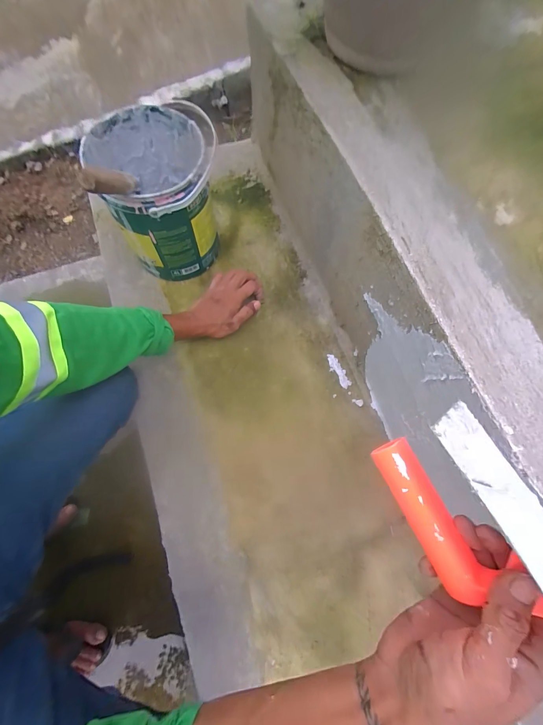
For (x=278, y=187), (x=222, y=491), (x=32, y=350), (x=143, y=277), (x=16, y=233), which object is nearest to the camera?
(x=32, y=350)

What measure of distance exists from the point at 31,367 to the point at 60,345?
0.04 m

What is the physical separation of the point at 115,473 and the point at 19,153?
1.54 m

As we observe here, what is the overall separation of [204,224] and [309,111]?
22.0 cm

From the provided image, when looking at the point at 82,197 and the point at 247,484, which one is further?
the point at 82,197

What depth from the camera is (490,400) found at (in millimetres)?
293

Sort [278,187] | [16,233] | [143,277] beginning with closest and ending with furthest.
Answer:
[143,277], [278,187], [16,233]

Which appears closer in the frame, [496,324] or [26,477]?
[496,324]

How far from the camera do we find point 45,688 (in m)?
0.39

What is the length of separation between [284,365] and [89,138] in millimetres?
445

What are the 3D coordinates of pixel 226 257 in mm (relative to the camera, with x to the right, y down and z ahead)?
(-90, -209, 611)

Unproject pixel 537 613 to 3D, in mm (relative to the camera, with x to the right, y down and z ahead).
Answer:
(166, 156, 191)

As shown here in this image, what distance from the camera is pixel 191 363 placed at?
1.797ft

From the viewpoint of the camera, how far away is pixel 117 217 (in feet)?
1.48

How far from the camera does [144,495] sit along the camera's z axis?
70.9 cm

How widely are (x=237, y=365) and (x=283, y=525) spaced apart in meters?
0.27

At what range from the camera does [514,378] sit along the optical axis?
30.0 cm

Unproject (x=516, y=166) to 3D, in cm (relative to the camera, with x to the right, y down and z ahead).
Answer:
(30.9, -24.8, 38.8)

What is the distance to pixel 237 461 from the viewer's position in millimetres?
496

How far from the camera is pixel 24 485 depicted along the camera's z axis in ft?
1.31

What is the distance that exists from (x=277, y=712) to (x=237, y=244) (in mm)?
642

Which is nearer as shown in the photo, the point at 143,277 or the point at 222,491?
the point at 222,491

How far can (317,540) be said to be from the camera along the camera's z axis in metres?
0.47
